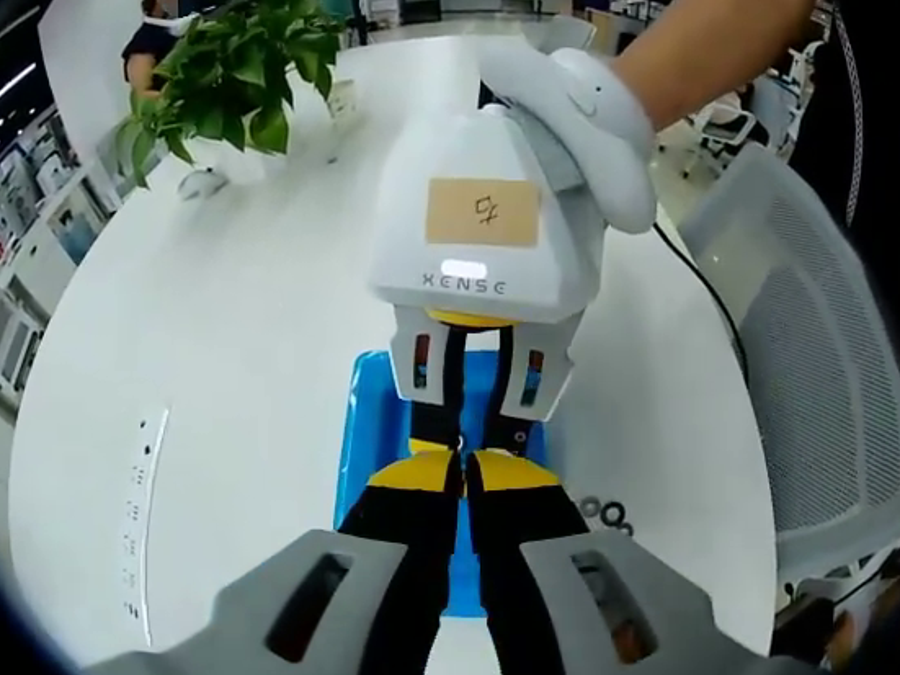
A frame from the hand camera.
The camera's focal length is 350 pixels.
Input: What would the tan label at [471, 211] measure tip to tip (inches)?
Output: 1.0 in
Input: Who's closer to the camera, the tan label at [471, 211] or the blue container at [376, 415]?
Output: the tan label
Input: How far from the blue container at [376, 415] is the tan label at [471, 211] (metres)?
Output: 0.200 m
